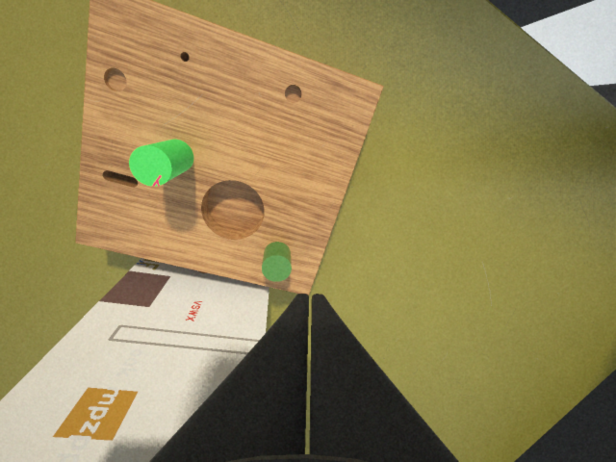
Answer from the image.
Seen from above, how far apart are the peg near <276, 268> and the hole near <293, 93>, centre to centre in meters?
0.097
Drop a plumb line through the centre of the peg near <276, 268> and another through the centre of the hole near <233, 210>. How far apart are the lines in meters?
0.040
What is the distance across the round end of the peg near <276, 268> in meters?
0.018
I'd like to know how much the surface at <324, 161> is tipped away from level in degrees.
0
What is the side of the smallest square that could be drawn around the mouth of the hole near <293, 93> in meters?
0.009
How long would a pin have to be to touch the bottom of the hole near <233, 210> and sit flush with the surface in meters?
0.016
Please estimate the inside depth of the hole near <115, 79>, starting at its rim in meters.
0.003
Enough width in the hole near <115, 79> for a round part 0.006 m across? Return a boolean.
true
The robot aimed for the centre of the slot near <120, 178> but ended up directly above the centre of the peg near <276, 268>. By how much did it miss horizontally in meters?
0.102
